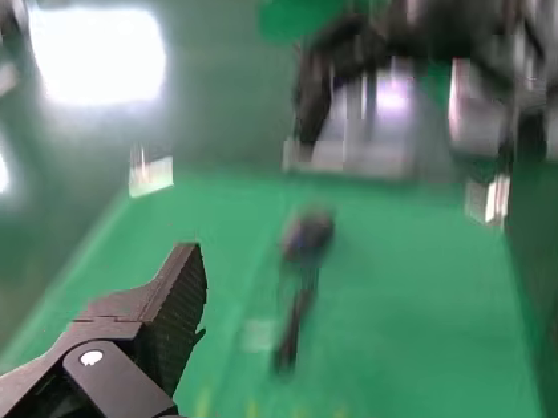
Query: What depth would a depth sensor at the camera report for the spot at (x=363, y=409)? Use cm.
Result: It's 48.4 centimetres away.
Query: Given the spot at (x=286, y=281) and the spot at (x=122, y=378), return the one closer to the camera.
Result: The spot at (x=122, y=378) is nearer the lens.
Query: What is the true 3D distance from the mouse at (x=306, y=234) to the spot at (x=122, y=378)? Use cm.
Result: Around 52.7 centimetres.
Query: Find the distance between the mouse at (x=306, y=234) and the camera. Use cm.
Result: It's about 62.7 centimetres away.
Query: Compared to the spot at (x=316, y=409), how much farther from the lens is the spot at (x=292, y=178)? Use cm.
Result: 21.9 centimetres behind.
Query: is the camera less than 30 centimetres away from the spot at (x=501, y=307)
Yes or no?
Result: no
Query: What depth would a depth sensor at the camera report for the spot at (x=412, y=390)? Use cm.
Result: The camera is 48.9 centimetres from the spot at (x=412, y=390).
